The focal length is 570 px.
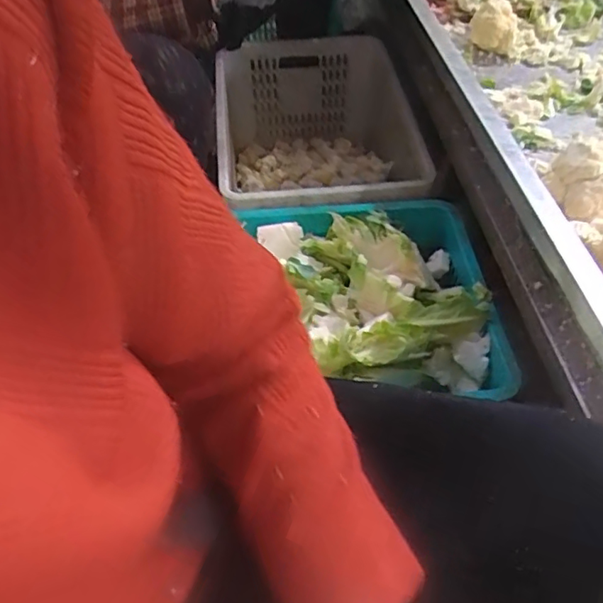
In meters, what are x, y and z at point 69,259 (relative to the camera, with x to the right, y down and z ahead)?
(-0.073, -0.013, 0.180)

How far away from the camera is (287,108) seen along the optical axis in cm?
131.5

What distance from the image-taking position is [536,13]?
38.26 inches

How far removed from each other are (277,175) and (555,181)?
0.66m

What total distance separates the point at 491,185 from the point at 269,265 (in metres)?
0.42

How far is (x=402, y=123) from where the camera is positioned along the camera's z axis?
3.569 ft

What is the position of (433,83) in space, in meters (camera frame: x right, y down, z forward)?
(0.201, -0.331, 0.866)

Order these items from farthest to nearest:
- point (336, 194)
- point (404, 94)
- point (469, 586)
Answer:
point (404, 94) → point (336, 194) → point (469, 586)

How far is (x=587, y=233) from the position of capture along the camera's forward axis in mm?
582

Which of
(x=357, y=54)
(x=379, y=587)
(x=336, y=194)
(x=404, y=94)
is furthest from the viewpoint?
(x=357, y=54)

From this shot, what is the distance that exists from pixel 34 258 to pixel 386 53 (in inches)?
43.91

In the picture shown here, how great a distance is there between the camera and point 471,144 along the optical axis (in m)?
0.73

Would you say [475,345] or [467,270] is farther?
[467,270]

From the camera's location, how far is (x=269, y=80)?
4.105ft

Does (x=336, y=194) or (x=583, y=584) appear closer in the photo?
(x=583, y=584)

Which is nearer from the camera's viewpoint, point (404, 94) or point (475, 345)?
point (475, 345)

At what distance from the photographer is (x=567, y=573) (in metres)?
0.58

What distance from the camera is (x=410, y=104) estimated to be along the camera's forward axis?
1.02m

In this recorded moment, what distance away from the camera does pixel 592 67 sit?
88.7cm

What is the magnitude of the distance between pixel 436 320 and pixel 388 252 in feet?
0.45

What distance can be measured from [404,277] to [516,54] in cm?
45.7

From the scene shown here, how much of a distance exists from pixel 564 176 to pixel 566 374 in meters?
0.23

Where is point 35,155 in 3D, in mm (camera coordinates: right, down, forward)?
(-74, -40, 158)
